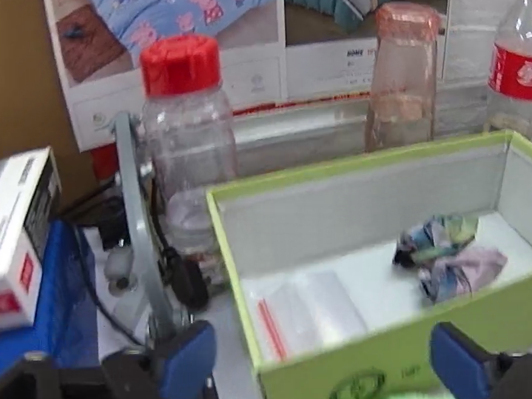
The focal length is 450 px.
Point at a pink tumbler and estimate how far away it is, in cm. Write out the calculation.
Pixel: (402, 82)
Opposite edges: (372, 75), (437, 80)
Size in pixels = √((437 - 372)² + (80 - 75)²) = 65 px
Physical size ≈ 5.4 cm
Distance from the camera = focal length × physical size / size in pixels = 450 × 5.4 / 65 = 37.4 cm
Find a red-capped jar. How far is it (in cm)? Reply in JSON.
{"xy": [187, 131], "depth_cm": 29.8}
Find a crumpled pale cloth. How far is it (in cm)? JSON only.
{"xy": [475, 269], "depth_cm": 32.5}
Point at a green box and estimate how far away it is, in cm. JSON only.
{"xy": [390, 363], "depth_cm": 23.7}
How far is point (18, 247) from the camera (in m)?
0.219
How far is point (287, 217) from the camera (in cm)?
34.8
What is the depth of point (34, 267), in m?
0.239
